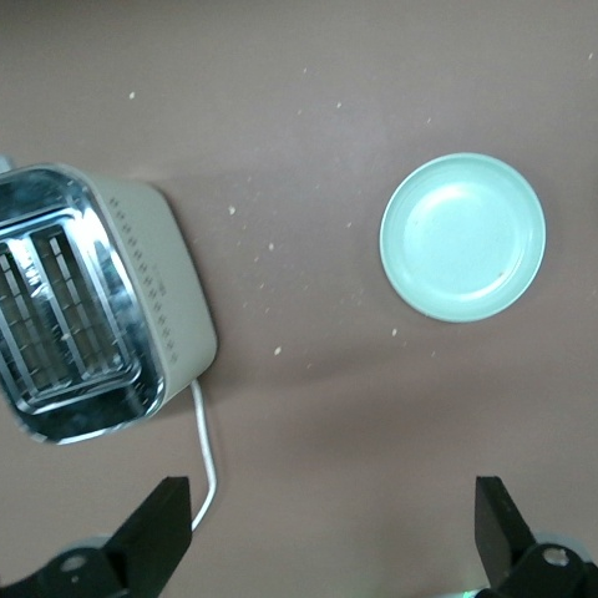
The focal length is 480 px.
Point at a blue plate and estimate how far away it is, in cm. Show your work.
Location: (462, 227)
Edges: (462, 153), (462, 320)
Size in pixels = 320 - 153 = 167 px
Physical size: about 20.0 cm
Distance from the camera = focal length * physical size / size in pixels = 480 * 20.0 / 167 = 57.5 cm
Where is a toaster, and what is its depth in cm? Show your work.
Location: (89, 318)
Edges: (30, 167), (130, 424)
Size in pixels = sqrt((130 - 30)^2 + (424 - 167)^2) = 276 px
Physical size: about 24.2 cm
Distance from the camera = focal length * physical size / size in pixels = 480 * 24.2 / 276 = 42.1 cm
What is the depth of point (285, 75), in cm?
56.9
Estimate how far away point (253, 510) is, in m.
0.655
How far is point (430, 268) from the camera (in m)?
0.598
